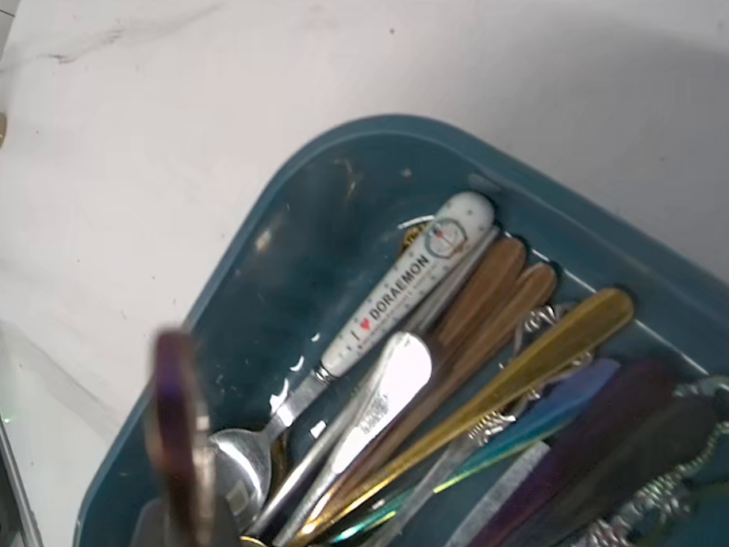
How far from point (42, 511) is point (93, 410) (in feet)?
0.31

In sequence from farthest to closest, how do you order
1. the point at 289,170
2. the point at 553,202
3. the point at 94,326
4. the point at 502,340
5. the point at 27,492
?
the point at 27,492, the point at 94,326, the point at 502,340, the point at 289,170, the point at 553,202

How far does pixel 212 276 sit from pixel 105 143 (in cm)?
21.9

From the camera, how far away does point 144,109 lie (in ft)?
1.05

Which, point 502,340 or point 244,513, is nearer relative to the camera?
point 502,340

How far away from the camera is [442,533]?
207 millimetres

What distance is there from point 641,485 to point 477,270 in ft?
0.22

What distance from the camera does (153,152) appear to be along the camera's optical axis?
31.2cm

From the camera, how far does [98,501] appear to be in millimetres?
216

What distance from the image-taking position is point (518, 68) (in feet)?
0.69

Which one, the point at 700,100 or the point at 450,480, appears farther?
the point at 450,480

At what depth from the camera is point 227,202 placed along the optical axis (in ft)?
0.91

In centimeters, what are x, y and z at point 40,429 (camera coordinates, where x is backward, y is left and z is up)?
(-35.8, 23.9, -11.3)

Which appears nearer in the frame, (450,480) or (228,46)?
(450,480)

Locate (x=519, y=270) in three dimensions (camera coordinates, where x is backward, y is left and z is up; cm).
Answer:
(-20.1, -4.7, 0.2)

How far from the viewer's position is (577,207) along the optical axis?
13.7 centimetres

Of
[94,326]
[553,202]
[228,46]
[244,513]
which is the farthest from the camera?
[94,326]

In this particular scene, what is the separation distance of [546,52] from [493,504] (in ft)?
0.46

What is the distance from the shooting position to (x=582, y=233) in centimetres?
13.9

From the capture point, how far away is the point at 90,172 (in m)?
0.35

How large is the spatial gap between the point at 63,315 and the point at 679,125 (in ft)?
1.15

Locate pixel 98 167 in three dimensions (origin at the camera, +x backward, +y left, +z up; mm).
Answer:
(-344, 187, 70)

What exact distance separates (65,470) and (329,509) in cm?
22.4
